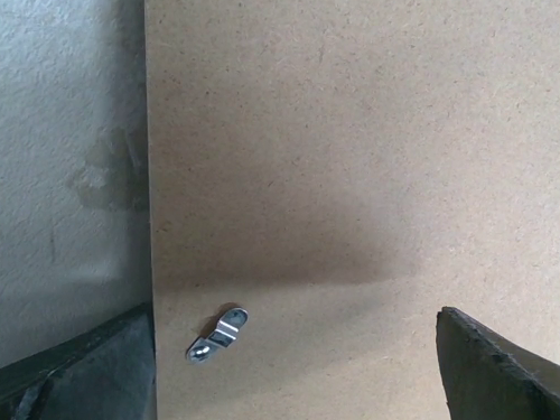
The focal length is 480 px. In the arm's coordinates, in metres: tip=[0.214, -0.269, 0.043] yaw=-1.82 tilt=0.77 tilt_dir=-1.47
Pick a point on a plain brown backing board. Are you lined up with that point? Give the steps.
Plain brown backing board: pixel (464, 136)
Spot straight below the gripper: (286, 305)
Error right in the picture ~ 0.056 m
Error up in the picture ~ 0.047 m
Picture right, in the arm's axes = (cos(yaw), sin(yaw)) = (cos(-1.82), sin(-1.82)) = (-0.247, -0.969)
Picture up, in the arm's axes = (-sin(yaw), cos(yaw)) = (0.969, -0.247)
Move = error right * picture right + error up * picture up = 0.056 * (-0.247, -0.969) + 0.047 * (0.969, -0.247) = (0.032, -0.066) m
Goal = tip + move = (0.214, -0.269) + (0.032, -0.066) = (0.246, -0.335) m
Length of the move = sqrt(0.032**2 + (-0.066)**2) = 0.073 m
Lined up (within 0.02 m)? 0.073 >= 0.02, so no
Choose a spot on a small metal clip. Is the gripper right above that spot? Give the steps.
Small metal clip: pixel (232, 320)
Spot straight below the gripper: (286, 305)
Error right in the picture ~ -0.016 m
Error up in the picture ~ 0.000 m
Picture right, in the arm's axes = (cos(yaw), sin(yaw)) = (cos(-1.82), sin(-1.82)) = (-0.247, -0.969)
Picture up, in the arm's axes = (-sin(yaw), cos(yaw)) = (0.969, -0.247)
Move = error right * picture right + error up * picture up = -0.016 * (-0.247, -0.969) + 0.000 * (0.969, -0.247) = (0.004, 0.016) m
Goal = tip + move = (0.214, -0.269) + (0.004, 0.016) = (0.218, -0.253) m
Length of the move = sqrt(0.004**2 + 0.016**2) = 0.016 m
Lined up (within 0.02 m)? 0.016 < 0.02, so yes
